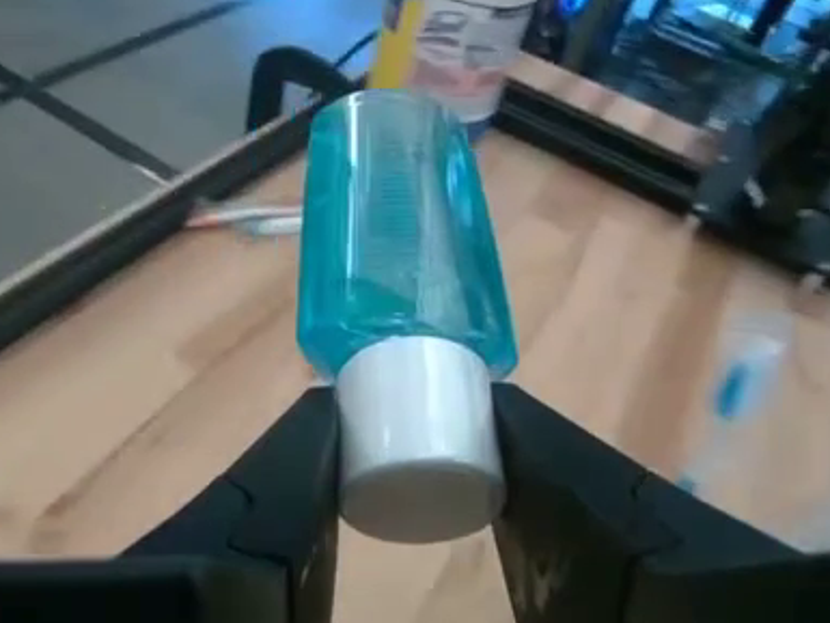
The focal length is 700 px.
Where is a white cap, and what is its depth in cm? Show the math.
Pixel: (412, 440)
Opposite edges: (414, 336), (424, 543)
Apparent size = √((424 − 414)² + (543 − 336)²) = 207 px
Real size ≈ 2.8 cm
Depth = focal length × real size / apparent size = 700 × 2.8 / 207 = 9.5 cm
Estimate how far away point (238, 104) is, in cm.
228.5
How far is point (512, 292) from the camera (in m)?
0.52
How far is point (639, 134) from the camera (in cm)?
68.2
